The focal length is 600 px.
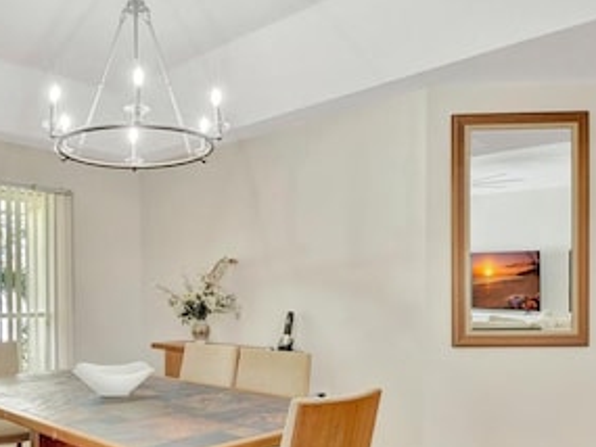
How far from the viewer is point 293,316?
14.3 ft

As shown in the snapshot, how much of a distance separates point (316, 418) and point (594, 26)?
7.72ft

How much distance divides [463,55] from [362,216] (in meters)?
1.16

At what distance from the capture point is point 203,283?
471 cm

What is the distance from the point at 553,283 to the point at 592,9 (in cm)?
172

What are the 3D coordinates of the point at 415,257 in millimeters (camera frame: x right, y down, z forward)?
(672, 232, 3879)

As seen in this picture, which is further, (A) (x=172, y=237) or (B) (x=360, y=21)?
(A) (x=172, y=237)

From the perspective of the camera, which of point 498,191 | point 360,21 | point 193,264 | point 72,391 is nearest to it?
point 72,391

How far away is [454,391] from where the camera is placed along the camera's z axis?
150 inches

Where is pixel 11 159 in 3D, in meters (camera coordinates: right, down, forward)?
(-2.22, -0.51, 4.41)

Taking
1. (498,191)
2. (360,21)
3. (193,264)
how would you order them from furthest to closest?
1. (193,264)
2. (498,191)
3. (360,21)

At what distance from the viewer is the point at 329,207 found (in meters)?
4.28

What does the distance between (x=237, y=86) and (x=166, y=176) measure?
143 centimetres

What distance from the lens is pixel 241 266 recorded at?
4.74m

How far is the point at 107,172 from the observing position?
17.1 feet

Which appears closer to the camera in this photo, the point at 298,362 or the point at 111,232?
the point at 298,362

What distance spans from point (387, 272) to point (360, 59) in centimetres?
129

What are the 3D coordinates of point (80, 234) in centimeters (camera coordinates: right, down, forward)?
(-186, 9, 490)

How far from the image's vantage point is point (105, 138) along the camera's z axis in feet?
16.0

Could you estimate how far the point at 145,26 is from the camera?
3686 millimetres

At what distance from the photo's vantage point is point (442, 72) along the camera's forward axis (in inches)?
139

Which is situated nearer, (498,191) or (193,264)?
(498,191)

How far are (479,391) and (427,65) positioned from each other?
1.91 metres
